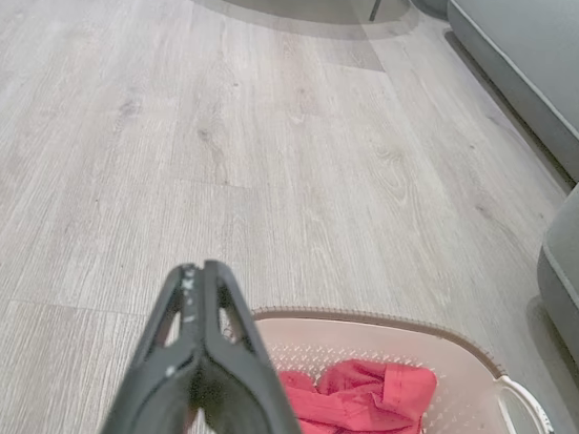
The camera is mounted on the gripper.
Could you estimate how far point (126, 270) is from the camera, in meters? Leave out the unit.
0.719

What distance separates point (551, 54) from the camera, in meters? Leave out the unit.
1.260

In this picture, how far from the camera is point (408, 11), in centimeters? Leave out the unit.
195.2

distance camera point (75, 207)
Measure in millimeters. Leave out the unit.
787

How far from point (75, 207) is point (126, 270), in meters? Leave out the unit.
0.160

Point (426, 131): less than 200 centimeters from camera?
yes

